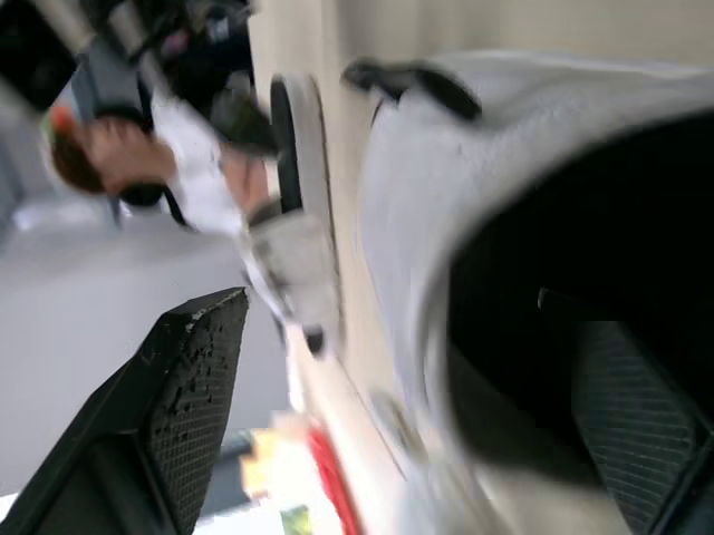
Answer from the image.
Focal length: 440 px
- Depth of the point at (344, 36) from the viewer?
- roughly 10.2in
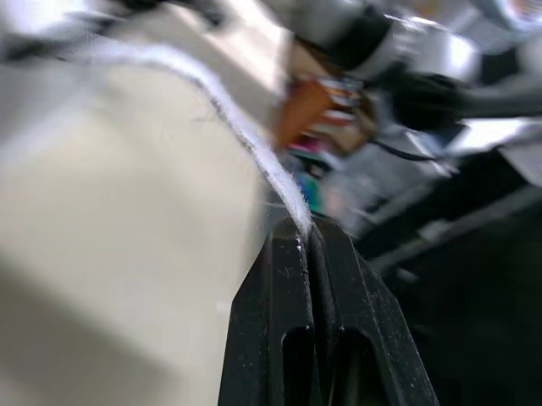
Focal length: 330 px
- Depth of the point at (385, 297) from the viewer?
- roughly 2.6in
